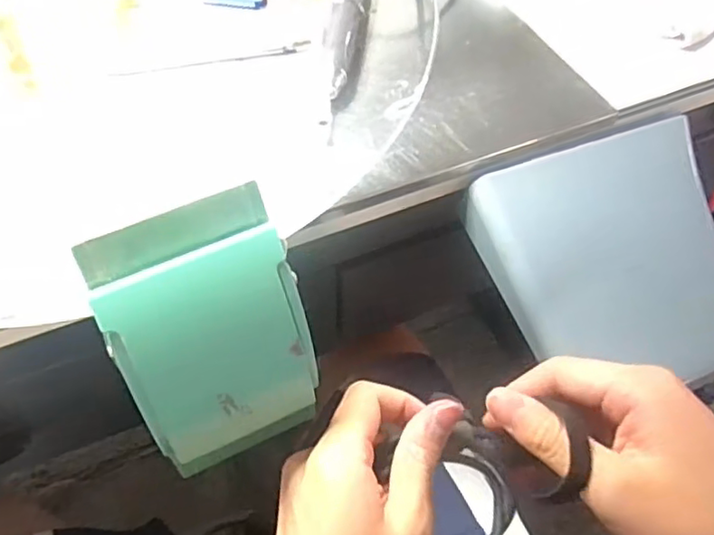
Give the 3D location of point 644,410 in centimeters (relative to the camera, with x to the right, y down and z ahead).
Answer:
(11.7, 5.8, 25.9)

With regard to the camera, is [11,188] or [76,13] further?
[76,13]

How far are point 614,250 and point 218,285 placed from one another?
246 mm

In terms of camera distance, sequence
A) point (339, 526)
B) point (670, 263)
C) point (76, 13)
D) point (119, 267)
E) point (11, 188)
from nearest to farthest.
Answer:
1. point (119, 267)
2. point (339, 526)
3. point (11, 188)
4. point (670, 263)
5. point (76, 13)

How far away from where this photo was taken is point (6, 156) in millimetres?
338

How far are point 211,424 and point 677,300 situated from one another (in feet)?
0.894

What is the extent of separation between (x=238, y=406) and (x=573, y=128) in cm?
26.2

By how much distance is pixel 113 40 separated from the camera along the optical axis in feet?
1.300

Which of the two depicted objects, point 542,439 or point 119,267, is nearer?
point 119,267

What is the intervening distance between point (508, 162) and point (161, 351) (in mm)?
233

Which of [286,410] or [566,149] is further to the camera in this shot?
[566,149]

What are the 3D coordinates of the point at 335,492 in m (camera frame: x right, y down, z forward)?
(-0.010, 0.094, 0.259)

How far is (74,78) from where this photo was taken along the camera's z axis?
1.212ft

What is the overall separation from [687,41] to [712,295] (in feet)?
0.576

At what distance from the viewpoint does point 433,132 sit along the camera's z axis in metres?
0.365

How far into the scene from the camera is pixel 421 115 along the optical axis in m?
0.370

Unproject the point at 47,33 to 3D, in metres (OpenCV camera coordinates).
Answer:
(-0.209, -0.158, 0.396)

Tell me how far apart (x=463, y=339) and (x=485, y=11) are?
0.337 meters

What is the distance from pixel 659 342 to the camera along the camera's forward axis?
1.172ft

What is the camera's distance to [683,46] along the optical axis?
0.419m

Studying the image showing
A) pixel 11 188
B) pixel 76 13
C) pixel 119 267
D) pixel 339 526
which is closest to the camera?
pixel 119 267

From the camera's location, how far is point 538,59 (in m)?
0.407

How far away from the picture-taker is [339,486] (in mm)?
260
